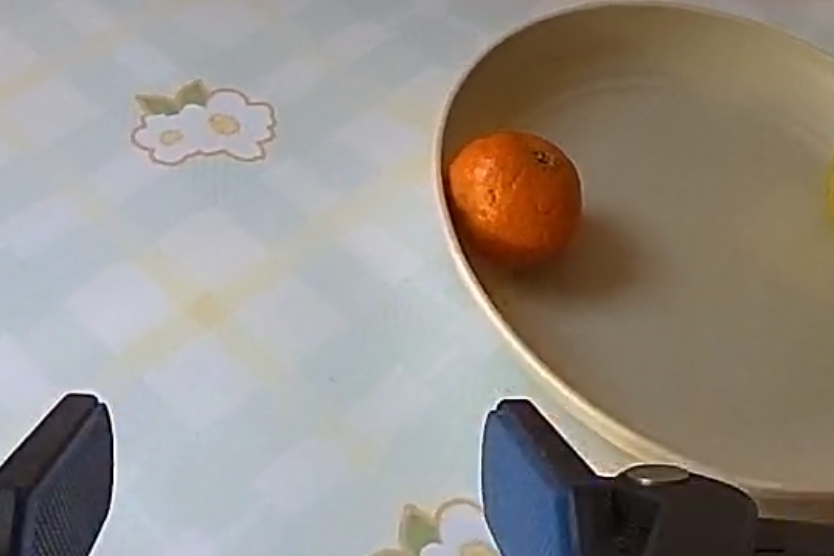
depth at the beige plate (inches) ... 13
